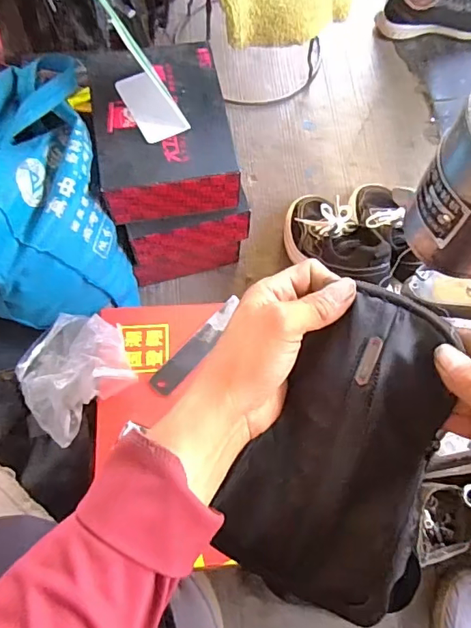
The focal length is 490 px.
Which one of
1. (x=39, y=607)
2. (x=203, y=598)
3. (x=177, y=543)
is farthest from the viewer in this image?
(x=203, y=598)

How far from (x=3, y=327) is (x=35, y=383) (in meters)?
0.177

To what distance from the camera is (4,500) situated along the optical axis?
1.779 feet

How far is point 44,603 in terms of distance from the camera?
242 mm

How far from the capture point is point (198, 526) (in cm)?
27.9

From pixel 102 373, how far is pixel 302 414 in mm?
301

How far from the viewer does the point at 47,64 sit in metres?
0.566

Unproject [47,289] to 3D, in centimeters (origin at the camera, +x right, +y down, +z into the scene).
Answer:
(-22.2, -2.9, 58.6)

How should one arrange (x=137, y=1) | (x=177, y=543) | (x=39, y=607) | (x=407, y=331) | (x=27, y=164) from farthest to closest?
(x=137, y=1)
(x=27, y=164)
(x=407, y=331)
(x=177, y=543)
(x=39, y=607)

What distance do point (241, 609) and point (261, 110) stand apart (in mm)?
798

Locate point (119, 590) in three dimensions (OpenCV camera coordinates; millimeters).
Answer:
(-60, 144, 258)

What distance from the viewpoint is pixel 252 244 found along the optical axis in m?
0.823

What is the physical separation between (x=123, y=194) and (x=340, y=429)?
0.390m

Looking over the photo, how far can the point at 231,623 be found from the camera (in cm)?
63.1

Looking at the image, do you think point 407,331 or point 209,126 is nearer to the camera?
point 407,331

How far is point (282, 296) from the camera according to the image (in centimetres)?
33.6

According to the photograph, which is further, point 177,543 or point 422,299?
point 422,299

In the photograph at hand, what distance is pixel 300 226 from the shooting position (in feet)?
2.500

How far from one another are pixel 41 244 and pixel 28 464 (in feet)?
0.832

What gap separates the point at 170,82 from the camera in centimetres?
63.1

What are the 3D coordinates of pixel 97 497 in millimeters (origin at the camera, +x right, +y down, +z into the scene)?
(-78, 104, 280)

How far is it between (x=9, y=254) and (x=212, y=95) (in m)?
0.318

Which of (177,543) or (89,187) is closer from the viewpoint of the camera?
(177,543)
